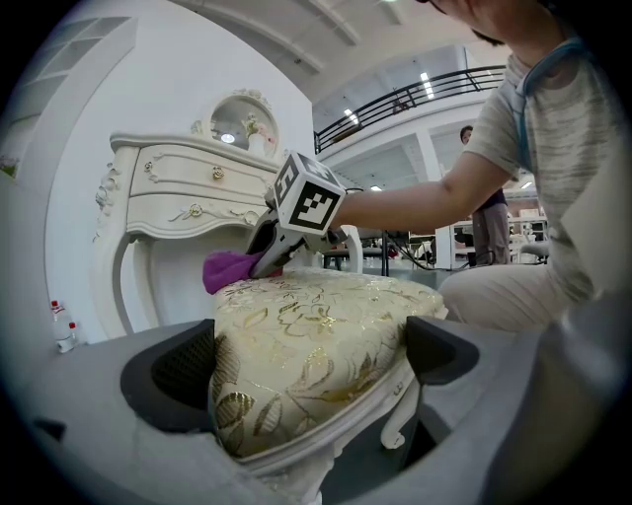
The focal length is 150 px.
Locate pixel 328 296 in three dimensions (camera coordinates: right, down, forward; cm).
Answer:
(1.2, 4.6, 14.4)

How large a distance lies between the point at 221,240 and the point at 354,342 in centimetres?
80.5

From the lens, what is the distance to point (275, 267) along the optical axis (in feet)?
0.753

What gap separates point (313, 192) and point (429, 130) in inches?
122.78

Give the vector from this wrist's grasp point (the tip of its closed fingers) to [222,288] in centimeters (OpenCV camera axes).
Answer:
(-14.7, 0.4, 8.7)

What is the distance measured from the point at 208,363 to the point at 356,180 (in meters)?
5.213

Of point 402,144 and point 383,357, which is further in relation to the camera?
point 402,144

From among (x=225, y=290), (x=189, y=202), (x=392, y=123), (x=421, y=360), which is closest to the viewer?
(x=421, y=360)

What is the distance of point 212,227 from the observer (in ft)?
1.011

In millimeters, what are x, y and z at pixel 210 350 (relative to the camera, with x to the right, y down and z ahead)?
(-75, 72, 82)

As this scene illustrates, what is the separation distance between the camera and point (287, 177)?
16.0 cm

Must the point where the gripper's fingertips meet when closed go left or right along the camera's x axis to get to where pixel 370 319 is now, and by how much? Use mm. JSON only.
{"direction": "right", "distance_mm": 31}

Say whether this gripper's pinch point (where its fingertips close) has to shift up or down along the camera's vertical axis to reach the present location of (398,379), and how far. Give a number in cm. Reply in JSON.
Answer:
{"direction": "down", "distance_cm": 4.4}

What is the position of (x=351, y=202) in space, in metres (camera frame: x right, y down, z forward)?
(0.054, -0.074, 0.222)

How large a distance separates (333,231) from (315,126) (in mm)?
4667

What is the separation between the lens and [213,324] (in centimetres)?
9.6

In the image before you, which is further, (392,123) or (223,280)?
(392,123)

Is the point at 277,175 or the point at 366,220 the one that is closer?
the point at 277,175

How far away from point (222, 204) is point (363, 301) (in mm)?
373

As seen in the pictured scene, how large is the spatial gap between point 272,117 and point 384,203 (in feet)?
3.795

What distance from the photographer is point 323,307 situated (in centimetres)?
11.8

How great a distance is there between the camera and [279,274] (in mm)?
258

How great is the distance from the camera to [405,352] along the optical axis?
96 millimetres

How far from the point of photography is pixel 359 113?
2.773 m

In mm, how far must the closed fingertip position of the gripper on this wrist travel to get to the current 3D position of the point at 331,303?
18

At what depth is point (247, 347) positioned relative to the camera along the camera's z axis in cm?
7.4

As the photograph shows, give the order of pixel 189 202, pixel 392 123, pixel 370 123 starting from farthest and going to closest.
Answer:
pixel 370 123
pixel 392 123
pixel 189 202
